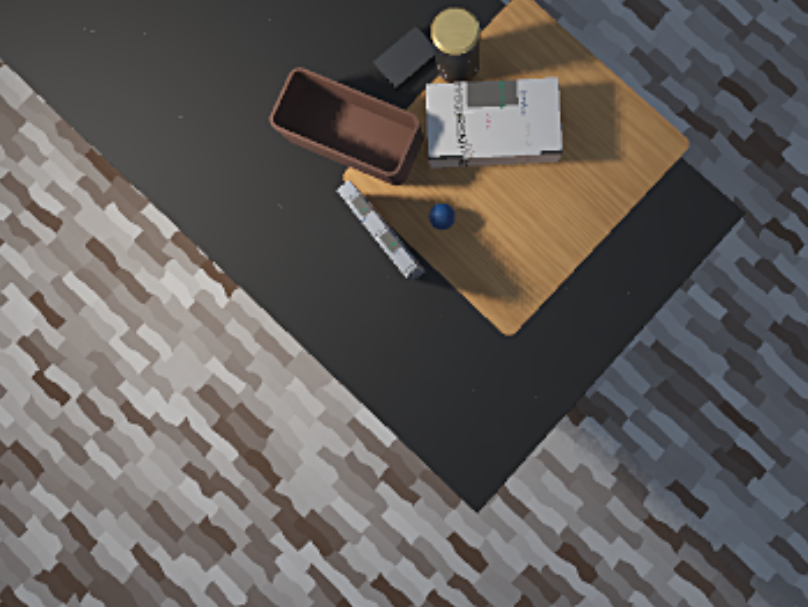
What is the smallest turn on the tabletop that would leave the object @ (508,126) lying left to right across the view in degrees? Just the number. 2
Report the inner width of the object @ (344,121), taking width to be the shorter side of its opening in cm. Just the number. 8.7
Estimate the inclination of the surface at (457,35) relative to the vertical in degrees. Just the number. 89
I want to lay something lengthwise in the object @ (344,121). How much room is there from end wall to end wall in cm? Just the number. 19.3
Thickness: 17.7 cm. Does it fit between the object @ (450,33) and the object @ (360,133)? no
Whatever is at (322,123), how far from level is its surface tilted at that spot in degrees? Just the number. 0
